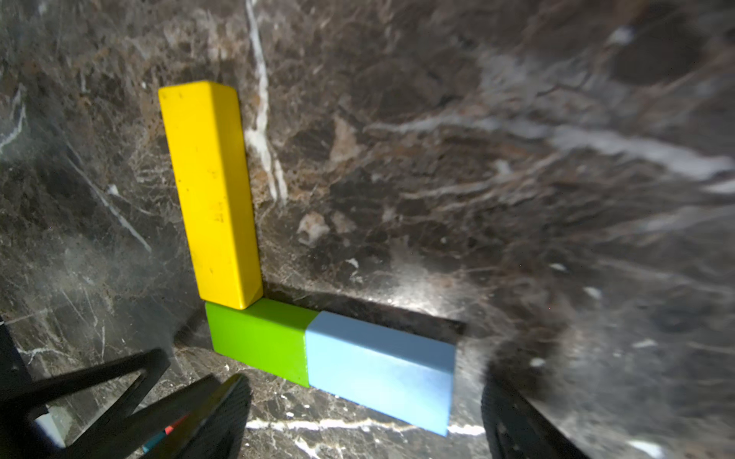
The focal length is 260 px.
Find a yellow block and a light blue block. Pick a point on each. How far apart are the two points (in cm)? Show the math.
Yellow block: pixel (200, 107), depth ≈ 9.7 cm
Light blue block: pixel (386, 368), depth ≈ 9.8 cm
Offset across the image ≈ 11.6 cm
Depth offset = 9.8 - 9.7 = 0.1 cm
Distance = √(offset across the image² + depth offset²) = √(11.6² + 0.1²) = 11.6 cm
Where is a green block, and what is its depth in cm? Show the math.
Location: (258, 335)
Edge pixels: (251, 366), (269, 299)
Size in pixels = √((269 - 251)² + (366 - 299)²) = 69 px
Physical size ≈ 3.2 cm
Depth = focal length × physical size / size in pixels = 260 × 3.2 / 69 = 12.1 cm
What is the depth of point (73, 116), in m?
0.155
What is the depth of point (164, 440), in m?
0.064
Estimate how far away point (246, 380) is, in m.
0.092
